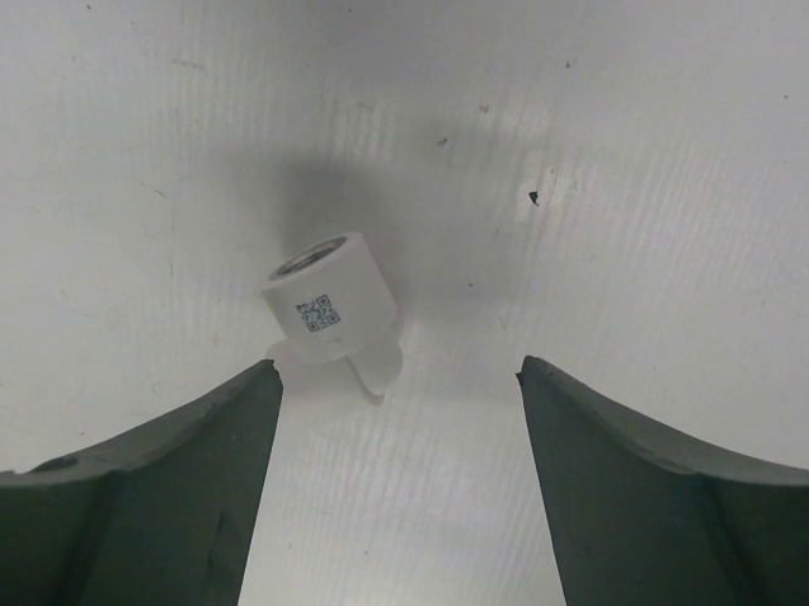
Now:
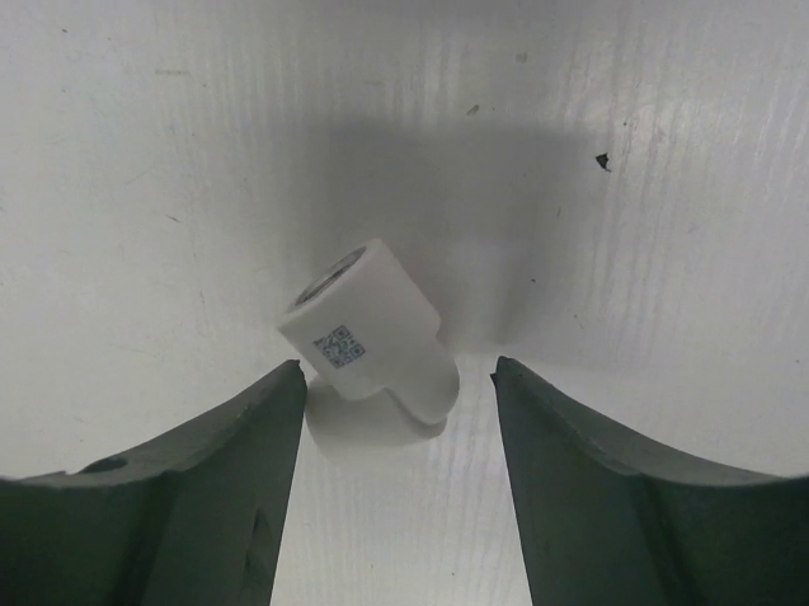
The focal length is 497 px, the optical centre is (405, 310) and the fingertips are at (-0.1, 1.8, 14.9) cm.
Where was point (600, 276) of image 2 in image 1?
[522, 287]
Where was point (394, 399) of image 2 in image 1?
[351, 367]
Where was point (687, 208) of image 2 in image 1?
[589, 242]
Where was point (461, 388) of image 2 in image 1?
[402, 369]
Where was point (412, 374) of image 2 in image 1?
[372, 344]
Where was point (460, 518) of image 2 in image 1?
[380, 497]
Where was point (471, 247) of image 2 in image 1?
[422, 252]
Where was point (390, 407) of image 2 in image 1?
[347, 372]
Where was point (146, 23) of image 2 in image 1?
[173, 18]
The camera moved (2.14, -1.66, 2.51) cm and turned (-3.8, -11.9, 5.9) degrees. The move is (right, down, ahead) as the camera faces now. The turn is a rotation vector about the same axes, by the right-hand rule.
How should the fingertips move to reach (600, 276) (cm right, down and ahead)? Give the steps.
Match in image 1: (522, 287)
Lens distortion: small
Without the rotation = (522, 287) rotated by (3.8, 11.9, -5.9) degrees = (634, 232)
Disparity in y = 232 − 276 = -44 px
Pixels from centre = 232 − 310 = -78 px
Depth = (focal length × move down − pixels from centre × move ahead) / disparity = (497 × (-1.66) − (-78) × 2.51) / (-44) = (-825.02 − (-195.78)) / (-44) = -629.24 / (-44) = 14.3 cm
Right of the camera = (x − centre x) × depth / focal length = (600 − 405) × 14.3 / 497 = 5.6 cm
Down from the camera = (y − centre y) × depth / focal length = (276 − 310) × 14.3 / 497 = -1.0 cm
From the fingertips = (right, down, depth) − fingertips = (5.6, -1.0, 14.3) − (-0.1, 1.8, 14.9) = (5.7, -2.8, -0.6) cm
Between the fingers? no
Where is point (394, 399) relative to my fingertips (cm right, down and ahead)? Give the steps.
Match in image 1: (351, 367)
Lens distortion: small
Without the rotation = (351, 367) rotated by (3.8, 11.9, -5.9) degrees = (459, 334)
Disparity in x = 459 − 394 = 65 px
Pixels from centre = 459 − 405 = 54 px
Depth = (focal length × move right − pixels from centre × move ahead) / disparity = (497 × 2.14 − 54 × 2.51) / 65 = (1063.58 − 135.54) / 65 = 928.04 / 65 = 14.3 cm
Right of the camera = (x − centre x) × depth / focal length = (394 − 405) × 14.3 / 497 = -0.3 cm
Down from the camera = (y − centre y) × depth / focal length = (399 − 310) × 14.3 / 497 = 2.6 cm
From the fingertips = (right, down, depth) − fingertips = (-0.3, 2.6, 14.3) − (-0.1, 1.8, 14.9) = (-0.2, 0.8, -0.6) cm
Between the fingers? yes
